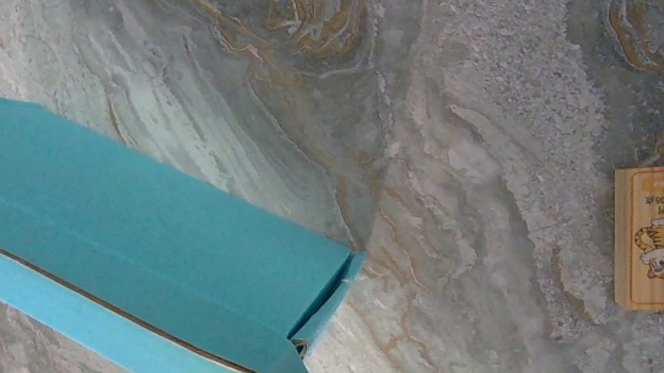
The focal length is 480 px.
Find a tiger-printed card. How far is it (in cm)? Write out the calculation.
Position in the image: (653, 196)
Edge pixels: (654, 168), (654, 309)
Size in the image = 309 − 168 = 141 px
Real size ≈ 5.9 cm
Distance from the camera = focal length × real size / size in the image = 480 × 5.9 / 141 = 20.1 cm
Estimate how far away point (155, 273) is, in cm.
12.7
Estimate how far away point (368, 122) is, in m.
0.23
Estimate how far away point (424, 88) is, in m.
0.22
